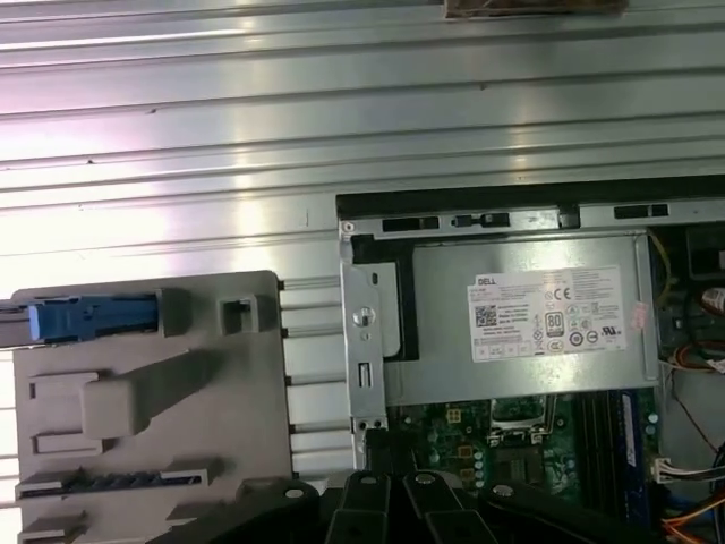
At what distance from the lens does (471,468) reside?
1.164ft

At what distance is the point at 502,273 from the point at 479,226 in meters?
0.027

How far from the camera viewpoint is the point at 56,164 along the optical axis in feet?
1.241

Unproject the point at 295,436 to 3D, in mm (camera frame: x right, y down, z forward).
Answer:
(-54, 132, 372)

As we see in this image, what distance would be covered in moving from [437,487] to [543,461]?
0.296 meters

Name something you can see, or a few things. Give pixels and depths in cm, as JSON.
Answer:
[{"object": "fixture", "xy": [225, 387], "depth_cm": 36.6}]

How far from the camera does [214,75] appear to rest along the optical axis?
384 millimetres

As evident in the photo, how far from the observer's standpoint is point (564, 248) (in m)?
0.222

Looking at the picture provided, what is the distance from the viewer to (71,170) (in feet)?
1.242

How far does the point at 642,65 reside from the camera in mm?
394

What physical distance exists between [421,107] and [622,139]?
0.587 feet

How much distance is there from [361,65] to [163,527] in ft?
1.355

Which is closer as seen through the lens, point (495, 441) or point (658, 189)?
point (658, 189)

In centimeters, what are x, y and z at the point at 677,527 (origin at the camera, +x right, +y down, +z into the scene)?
(23.7, 18.6, 33.1)

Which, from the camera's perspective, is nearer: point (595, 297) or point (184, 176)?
point (595, 297)

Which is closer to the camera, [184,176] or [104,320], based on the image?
[104,320]

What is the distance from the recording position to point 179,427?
36.2cm

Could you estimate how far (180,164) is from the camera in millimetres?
380
